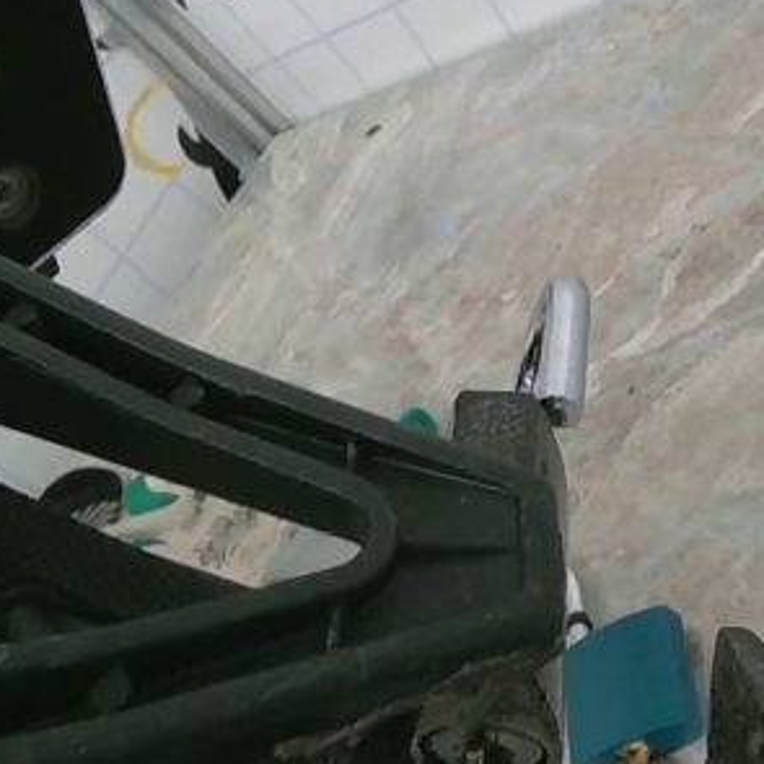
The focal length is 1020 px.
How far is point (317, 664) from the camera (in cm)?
6.9
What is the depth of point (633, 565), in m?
0.306
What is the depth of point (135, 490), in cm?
49.6
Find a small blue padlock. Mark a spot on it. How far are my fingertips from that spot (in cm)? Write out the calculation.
Where the fingertips would meet: at (554, 690), depth ~ 9.5 cm
Small blue padlock: at (630, 682), depth ~ 26.3 cm
Ahead = object depth - fingertip depth = 26.3 - 9.5 = 16.8 cm
Right of the fingertips ~ 2.3 cm
Down from the fingertips ~ 6.0 cm
Total distance = sqrt(ahead**2 + right**2 + down**2) = sqrt(16.8**2 + 2.3**2 + 6.0**2) = 18.0 cm
